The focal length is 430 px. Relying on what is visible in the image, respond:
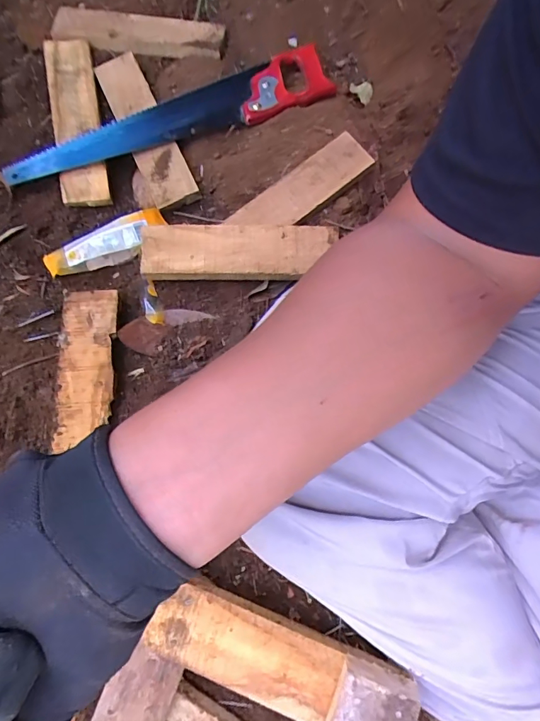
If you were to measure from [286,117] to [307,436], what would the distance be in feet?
1.79

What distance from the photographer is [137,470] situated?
17.1 centimetres

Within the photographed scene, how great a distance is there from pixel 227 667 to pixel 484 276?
365 millimetres

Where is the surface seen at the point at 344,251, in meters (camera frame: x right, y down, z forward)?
(0.046, -0.068, 0.269)

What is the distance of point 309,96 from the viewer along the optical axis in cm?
59.7

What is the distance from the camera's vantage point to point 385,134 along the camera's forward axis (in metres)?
0.60

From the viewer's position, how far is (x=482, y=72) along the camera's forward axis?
0.21 m

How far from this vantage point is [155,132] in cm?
59.1

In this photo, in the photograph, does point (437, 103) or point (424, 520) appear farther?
point (437, 103)

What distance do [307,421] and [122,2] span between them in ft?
2.77

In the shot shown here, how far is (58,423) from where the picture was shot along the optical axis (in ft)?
1.53

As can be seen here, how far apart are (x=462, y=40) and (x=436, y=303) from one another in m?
0.60

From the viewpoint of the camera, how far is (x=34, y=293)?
0.54 metres

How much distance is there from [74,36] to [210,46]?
0.684 feet

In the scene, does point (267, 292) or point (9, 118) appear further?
point (9, 118)

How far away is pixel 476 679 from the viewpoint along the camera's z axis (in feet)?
1.06

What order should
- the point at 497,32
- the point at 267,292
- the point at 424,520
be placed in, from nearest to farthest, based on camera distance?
the point at 497,32, the point at 424,520, the point at 267,292

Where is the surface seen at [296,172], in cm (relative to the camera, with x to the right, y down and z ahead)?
(3.5, -24.6, 56.3)

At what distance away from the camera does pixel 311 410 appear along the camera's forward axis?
20.0 centimetres

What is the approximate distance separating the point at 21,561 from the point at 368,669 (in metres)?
0.32

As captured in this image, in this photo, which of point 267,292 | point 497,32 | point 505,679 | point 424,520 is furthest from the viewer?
point 267,292

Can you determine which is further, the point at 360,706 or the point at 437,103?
the point at 437,103

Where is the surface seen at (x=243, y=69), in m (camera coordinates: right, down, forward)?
(-0.040, -0.441, 0.647)
